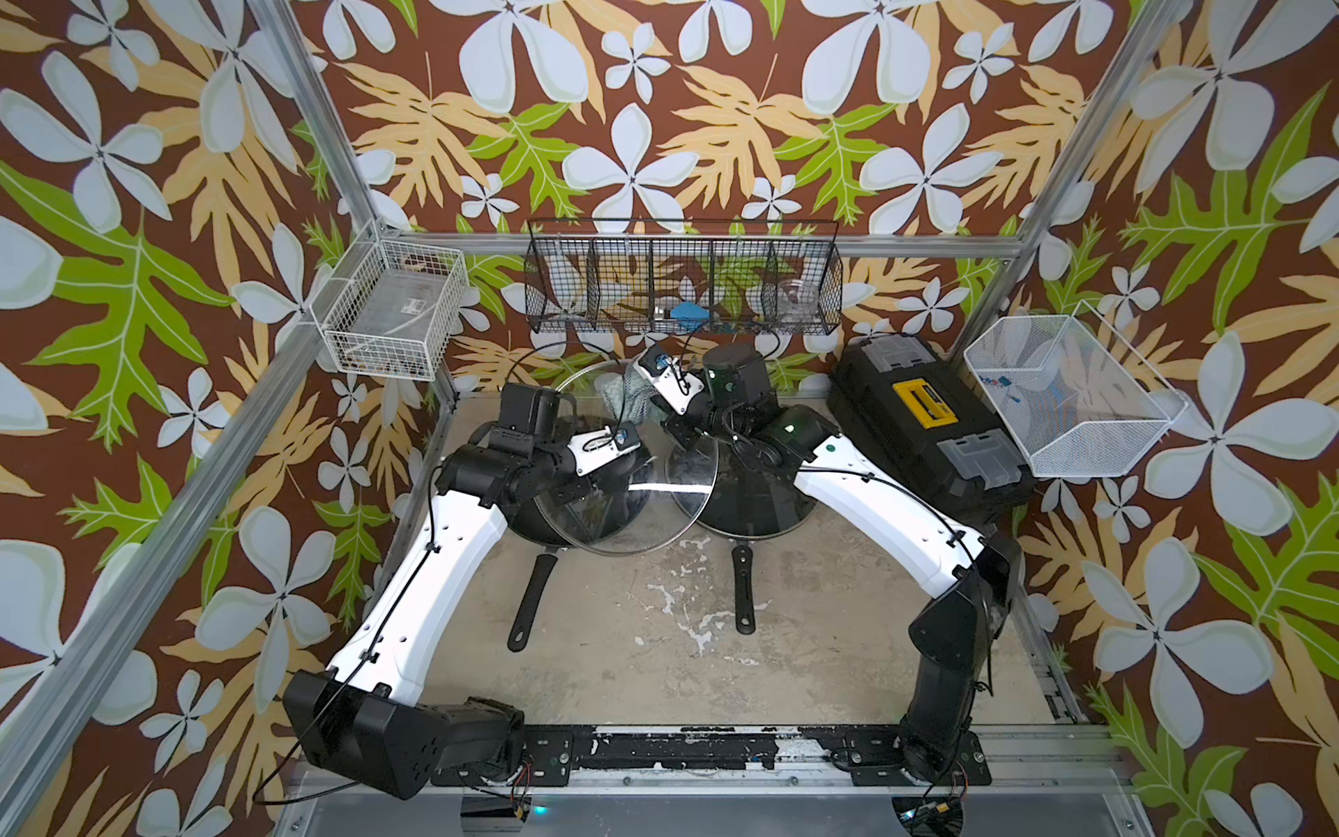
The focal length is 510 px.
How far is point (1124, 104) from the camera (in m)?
0.765
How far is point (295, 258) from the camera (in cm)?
75.7
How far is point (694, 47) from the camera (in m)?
0.728
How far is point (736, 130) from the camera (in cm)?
81.6
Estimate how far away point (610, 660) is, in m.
0.841
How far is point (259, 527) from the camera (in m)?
0.677
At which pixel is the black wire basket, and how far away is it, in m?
(750, 277), 0.989 m
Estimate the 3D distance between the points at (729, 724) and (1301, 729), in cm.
63.6
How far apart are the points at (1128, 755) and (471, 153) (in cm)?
136.7
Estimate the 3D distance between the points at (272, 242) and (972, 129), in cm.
106.8
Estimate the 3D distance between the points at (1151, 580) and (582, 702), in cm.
84.0
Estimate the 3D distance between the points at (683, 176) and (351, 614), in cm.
94.9
